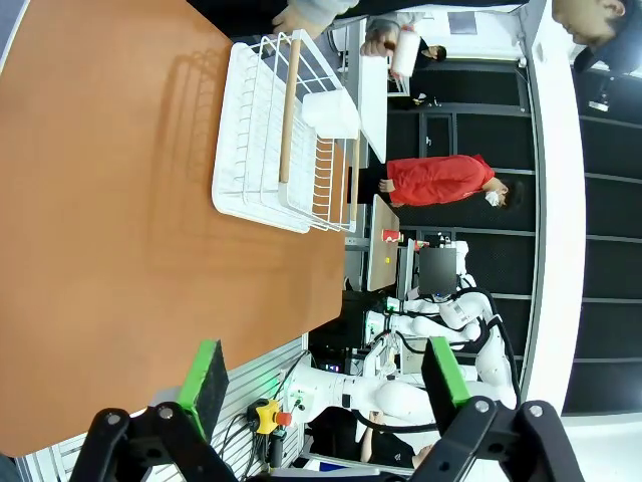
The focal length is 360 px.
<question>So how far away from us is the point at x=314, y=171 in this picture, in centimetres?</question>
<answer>About 98 cm.</answer>
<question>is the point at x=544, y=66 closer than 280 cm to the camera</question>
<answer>no</answer>
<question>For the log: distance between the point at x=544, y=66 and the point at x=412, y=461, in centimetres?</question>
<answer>Looks like 489 cm.</answer>
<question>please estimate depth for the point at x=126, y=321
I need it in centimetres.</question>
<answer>It's about 40 cm away.</answer>
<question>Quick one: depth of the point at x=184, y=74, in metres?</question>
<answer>Somewhere near 0.47 m.</answer>
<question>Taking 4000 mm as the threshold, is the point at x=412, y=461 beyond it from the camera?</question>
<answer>no</answer>
